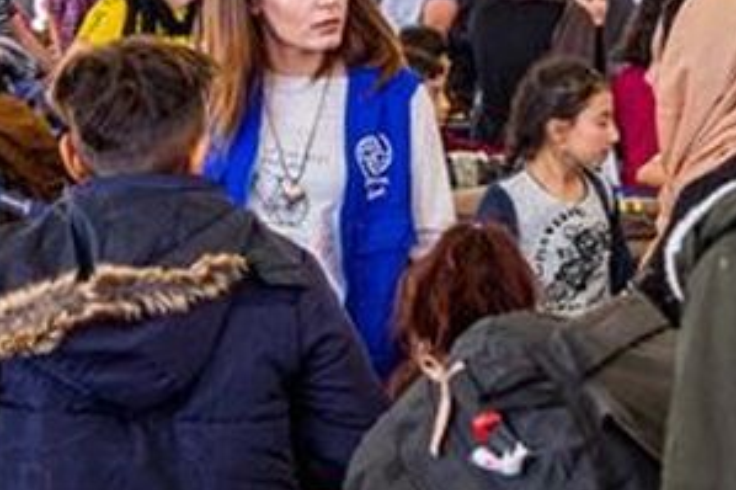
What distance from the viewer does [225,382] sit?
274 cm

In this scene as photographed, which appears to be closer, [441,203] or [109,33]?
[441,203]

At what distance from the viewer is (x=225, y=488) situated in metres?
2.75

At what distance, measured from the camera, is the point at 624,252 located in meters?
4.94

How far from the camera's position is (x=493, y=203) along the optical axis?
4.81m

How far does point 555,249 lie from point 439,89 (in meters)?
2.40

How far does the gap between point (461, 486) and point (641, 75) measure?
178 inches

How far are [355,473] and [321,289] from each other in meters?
0.77

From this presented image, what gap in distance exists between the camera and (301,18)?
362 cm

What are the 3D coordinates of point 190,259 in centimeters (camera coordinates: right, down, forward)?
(-20, 2, 271)

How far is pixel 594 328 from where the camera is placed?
1931mm

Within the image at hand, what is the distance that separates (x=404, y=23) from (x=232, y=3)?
21.8ft

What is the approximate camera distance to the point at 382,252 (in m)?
3.70

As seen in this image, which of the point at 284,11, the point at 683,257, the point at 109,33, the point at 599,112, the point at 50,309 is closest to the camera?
the point at 683,257

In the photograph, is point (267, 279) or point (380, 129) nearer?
point (267, 279)

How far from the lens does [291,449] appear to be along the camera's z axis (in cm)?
283

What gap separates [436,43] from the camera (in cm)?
690

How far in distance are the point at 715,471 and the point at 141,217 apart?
1129 millimetres

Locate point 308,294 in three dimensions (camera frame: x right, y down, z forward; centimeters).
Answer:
(-7, 6, 281)

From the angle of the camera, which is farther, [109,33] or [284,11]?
[109,33]

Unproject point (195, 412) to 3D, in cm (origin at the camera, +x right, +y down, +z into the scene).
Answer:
(-20, 19, 274)

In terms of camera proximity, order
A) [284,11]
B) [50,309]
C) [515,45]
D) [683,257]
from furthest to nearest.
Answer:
[515,45] → [284,11] → [50,309] → [683,257]

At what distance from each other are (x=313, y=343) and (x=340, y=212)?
888 mm
